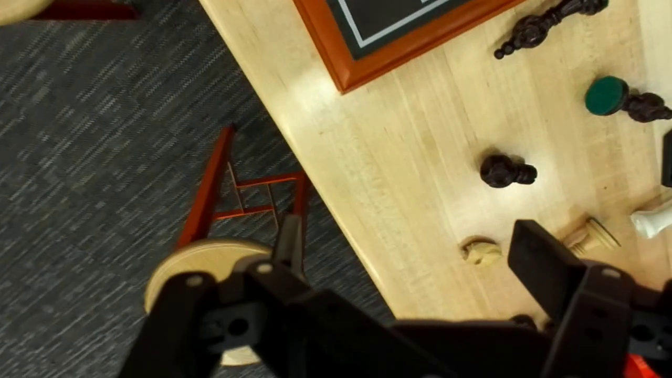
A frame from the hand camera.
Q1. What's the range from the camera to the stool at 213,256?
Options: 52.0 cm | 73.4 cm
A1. 73.4 cm

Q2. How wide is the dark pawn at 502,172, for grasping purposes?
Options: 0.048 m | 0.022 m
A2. 0.022 m

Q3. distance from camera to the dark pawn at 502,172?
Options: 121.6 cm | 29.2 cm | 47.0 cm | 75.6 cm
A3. 29.2 cm

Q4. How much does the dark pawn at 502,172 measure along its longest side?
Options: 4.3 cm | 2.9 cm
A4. 4.3 cm

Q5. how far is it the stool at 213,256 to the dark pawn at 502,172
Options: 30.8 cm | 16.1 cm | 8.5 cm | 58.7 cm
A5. 58.7 cm

